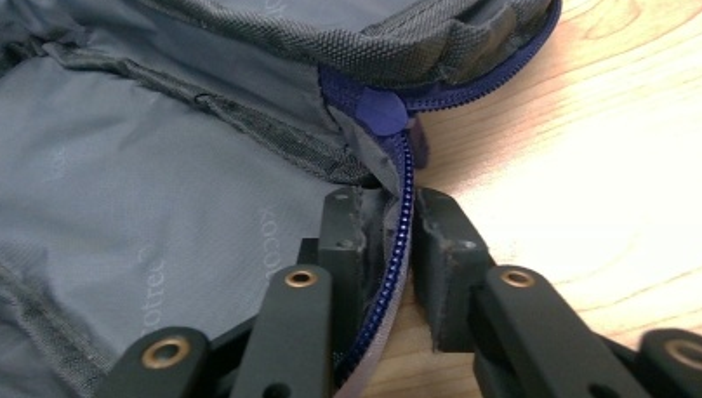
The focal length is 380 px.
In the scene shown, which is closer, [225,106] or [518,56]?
[518,56]

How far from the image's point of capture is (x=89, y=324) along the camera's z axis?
103mm

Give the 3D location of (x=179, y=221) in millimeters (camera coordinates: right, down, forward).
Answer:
(-54, 7, 120)

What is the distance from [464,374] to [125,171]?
0.446ft

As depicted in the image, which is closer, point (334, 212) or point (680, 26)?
point (334, 212)

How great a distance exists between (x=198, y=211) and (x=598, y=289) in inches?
4.61

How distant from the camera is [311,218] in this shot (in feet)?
0.341

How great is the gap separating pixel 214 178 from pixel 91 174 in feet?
0.203

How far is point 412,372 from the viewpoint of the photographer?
10.5cm

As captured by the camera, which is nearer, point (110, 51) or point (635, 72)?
point (635, 72)

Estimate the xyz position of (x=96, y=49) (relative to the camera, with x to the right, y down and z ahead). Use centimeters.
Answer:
(-12.0, -7.1, 17.8)

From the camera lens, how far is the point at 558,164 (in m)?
0.112

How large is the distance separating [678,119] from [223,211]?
137mm

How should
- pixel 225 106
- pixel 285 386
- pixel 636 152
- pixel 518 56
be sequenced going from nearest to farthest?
pixel 285 386, pixel 518 56, pixel 636 152, pixel 225 106

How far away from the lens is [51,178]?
15.4 centimetres

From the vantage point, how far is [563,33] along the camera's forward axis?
0.412ft

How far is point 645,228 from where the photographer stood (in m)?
0.101

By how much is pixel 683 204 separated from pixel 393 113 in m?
0.086

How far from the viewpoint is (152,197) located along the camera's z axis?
0.429 feet

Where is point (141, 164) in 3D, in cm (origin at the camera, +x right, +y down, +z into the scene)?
(-7.9, -1.3, 14.3)

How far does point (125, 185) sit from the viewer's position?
139mm

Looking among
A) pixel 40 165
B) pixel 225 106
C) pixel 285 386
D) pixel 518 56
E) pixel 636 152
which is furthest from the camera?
pixel 40 165

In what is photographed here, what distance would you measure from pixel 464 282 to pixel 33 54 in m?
0.238
